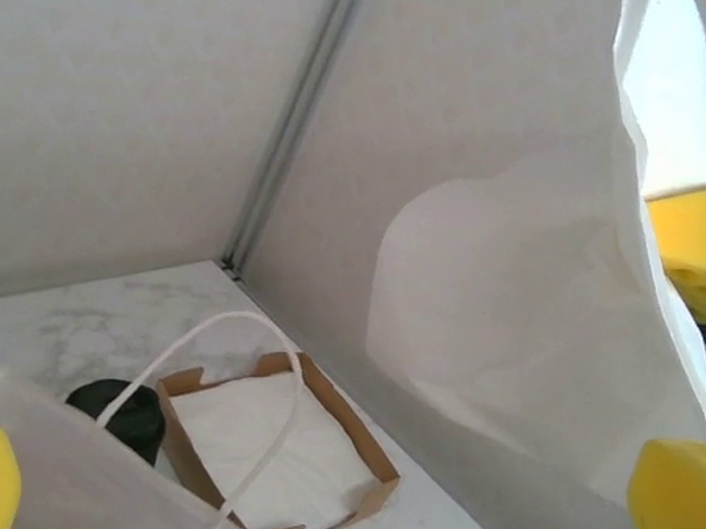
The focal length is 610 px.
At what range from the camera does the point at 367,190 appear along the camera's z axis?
2.857 feet

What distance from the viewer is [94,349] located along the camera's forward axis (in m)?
0.702

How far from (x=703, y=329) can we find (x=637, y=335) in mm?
76

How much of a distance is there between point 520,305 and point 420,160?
58.5 centimetres

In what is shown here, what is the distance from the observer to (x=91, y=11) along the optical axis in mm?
590

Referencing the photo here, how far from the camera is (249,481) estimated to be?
2.002ft

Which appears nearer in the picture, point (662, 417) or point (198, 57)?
point (662, 417)

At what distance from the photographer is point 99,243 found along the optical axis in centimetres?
79.6

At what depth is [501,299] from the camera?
0.842ft

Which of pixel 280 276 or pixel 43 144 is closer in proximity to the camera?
pixel 43 144

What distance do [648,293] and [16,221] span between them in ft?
2.239

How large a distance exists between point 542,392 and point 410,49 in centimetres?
64.2

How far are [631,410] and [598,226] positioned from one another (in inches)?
2.59

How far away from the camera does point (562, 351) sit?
0.237 meters

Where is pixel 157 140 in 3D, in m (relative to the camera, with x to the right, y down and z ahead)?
(-0.246, -0.156, 0.758)

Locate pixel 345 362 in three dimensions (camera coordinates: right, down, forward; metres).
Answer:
(-0.013, 0.146, 0.916)

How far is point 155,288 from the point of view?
847 millimetres

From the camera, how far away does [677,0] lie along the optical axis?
0.224 meters

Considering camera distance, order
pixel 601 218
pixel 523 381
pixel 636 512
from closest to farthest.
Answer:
pixel 636 512 → pixel 601 218 → pixel 523 381

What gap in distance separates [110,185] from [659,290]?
2.263 feet

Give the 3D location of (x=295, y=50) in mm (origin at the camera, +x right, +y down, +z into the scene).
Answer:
(-80, -293, 841)

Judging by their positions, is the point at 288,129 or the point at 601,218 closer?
the point at 601,218

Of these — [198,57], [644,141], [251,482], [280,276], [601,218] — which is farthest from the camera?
[280,276]
